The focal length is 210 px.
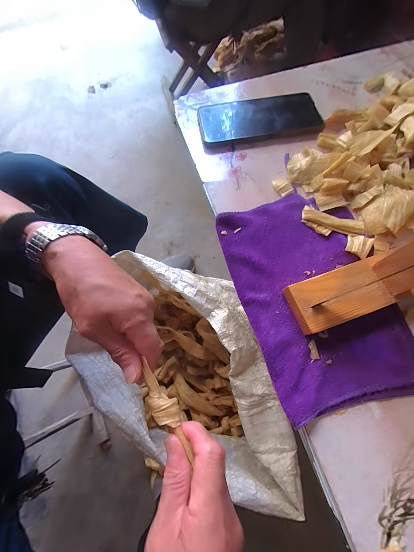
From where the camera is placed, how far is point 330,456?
0.17m

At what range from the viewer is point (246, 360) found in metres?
0.28

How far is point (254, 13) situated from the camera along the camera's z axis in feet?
2.49

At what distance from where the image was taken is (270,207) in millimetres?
248

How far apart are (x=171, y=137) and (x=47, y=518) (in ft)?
4.50

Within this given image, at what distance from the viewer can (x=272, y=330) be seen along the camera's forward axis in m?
0.20

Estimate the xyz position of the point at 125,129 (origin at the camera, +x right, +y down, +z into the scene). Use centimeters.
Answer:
(-39.7, -71.0, 102.7)

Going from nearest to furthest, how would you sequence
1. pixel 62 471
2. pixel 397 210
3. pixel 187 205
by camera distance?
pixel 397 210, pixel 62 471, pixel 187 205

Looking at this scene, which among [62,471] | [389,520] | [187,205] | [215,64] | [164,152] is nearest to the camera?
[389,520]

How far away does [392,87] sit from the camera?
0.31 meters

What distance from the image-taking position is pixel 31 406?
0.62 metres

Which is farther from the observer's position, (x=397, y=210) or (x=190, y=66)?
(x=190, y=66)

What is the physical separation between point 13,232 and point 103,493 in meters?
0.72

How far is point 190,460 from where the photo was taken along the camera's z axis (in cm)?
17.7

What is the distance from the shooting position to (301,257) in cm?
22.4

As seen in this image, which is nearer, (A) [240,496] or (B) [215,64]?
(A) [240,496]

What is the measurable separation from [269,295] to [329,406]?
0.343 feet

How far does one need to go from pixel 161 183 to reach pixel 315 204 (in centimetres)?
81.6

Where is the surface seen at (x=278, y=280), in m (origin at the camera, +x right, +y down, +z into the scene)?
(0.072, 0.005, 0.216)

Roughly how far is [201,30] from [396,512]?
4.011 ft

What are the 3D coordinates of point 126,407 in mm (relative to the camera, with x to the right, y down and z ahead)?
(-107, 174, 281)

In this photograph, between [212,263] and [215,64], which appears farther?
[215,64]

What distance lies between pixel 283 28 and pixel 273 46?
0.07m
